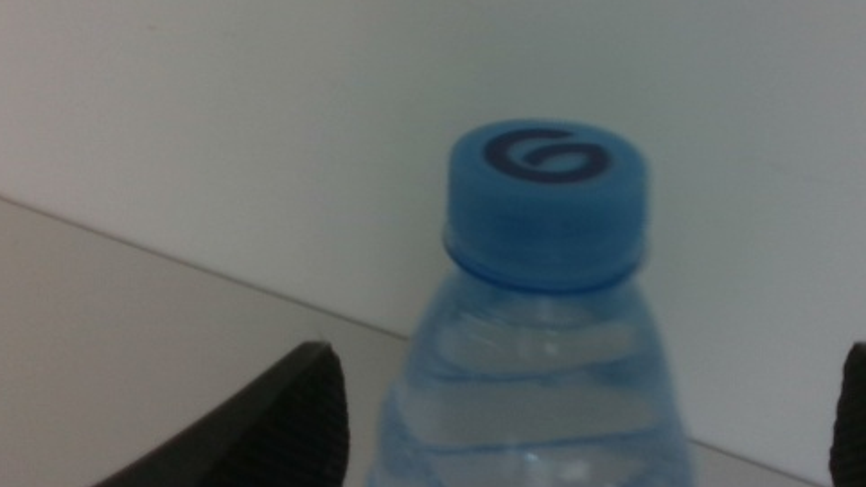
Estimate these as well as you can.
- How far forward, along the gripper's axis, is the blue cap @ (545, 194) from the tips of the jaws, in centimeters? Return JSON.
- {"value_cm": 15.5}
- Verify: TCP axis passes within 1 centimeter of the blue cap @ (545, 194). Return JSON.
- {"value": false}
